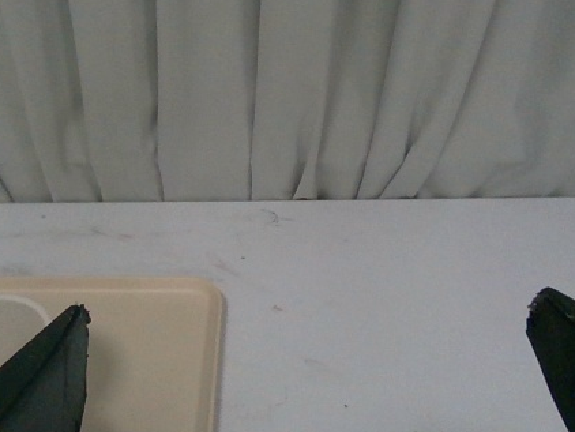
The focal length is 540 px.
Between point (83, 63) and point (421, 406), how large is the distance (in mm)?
417

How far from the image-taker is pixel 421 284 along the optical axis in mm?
529

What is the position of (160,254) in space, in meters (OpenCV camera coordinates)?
(-0.131, 0.039, 0.551)

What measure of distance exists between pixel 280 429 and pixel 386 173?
329 millimetres

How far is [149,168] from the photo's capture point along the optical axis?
593mm

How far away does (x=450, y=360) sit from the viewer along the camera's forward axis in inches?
17.75

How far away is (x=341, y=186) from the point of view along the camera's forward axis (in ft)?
2.093

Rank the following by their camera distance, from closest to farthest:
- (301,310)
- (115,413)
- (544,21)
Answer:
(115,413), (301,310), (544,21)

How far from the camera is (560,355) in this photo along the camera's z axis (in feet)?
0.307

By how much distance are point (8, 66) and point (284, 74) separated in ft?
0.894

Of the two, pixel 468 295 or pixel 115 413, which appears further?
pixel 468 295

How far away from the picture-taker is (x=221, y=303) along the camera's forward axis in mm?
477

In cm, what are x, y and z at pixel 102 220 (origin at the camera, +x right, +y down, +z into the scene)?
(-20.8, 0.5, 59.7)

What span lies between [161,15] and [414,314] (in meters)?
0.350

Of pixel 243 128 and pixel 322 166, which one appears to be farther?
pixel 322 166

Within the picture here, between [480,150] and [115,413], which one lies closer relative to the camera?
[115,413]

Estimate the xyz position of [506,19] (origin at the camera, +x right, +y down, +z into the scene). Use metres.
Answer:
(0.205, -0.185, 0.516)

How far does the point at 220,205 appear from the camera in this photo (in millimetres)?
632

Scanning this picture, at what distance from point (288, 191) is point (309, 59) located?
0.172 meters

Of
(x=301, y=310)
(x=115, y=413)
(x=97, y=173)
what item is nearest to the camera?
(x=115, y=413)

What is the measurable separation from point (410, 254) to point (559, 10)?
0.894ft

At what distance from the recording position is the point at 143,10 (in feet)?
1.553

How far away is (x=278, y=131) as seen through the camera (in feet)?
1.876
